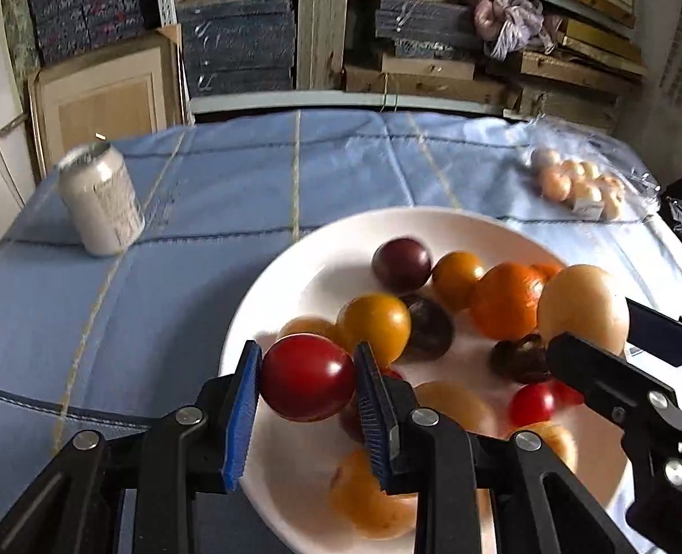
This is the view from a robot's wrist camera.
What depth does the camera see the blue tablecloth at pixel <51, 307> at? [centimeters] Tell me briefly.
The blue tablecloth at pixel <51, 307> is at a depth of 21.4 cm.
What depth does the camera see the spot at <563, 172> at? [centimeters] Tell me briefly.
The spot at <563, 172> is at a depth of 34.3 cm.
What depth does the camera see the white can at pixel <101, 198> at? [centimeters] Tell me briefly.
The white can at pixel <101, 198> is at a depth of 22.2 cm.
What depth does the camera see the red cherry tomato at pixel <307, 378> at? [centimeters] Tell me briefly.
The red cherry tomato at pixel <307, 378> is at a depth of 10.6 cm.
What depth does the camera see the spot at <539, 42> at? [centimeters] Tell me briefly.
The spot at <539, 42> is at a depth of 87.5 cm.
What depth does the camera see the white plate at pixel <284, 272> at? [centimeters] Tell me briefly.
The white plate at pixel <284, 272> is at a depth of 21.6 cm.
